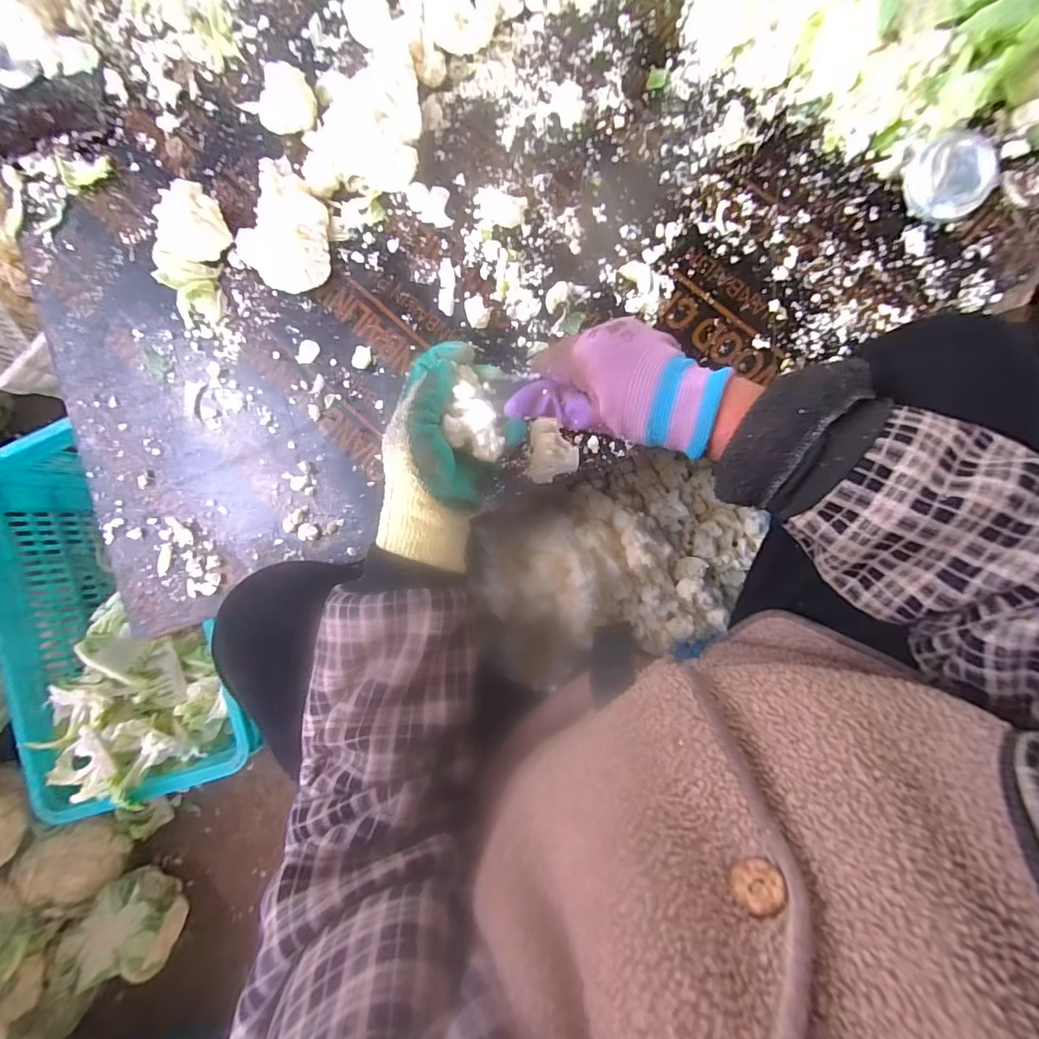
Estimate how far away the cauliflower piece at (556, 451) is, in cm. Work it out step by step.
Edges: (549, 419), (549, 483)
Real size ≈ 5.6 cm
Size in the image = 483 - 419 = 64 px
Focal length ≈ 460 px
Depth = focal length × real size / size in the image = 460 × 5.6 / 64 = 40.2 cm
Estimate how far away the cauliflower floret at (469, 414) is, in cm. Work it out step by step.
Edges: (474, 367), (474, 459)
Real size ≈ 7.1 cm
Size in the image = 459 - 367 = 92 px
Depth = focal length × real size / size in the image = 460 × 7.1 / 92 = 35.5 cm
